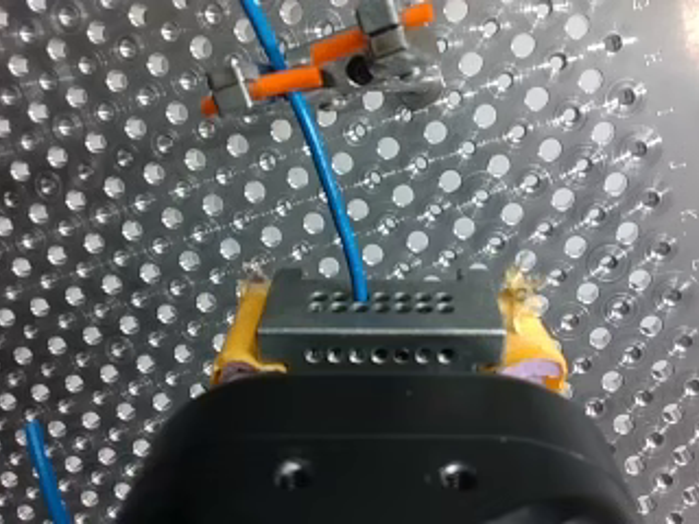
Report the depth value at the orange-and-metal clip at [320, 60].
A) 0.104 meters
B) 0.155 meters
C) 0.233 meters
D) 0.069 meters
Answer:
A
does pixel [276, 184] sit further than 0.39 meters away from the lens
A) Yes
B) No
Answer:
B
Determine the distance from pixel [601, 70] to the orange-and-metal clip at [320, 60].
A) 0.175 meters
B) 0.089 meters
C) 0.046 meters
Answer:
A
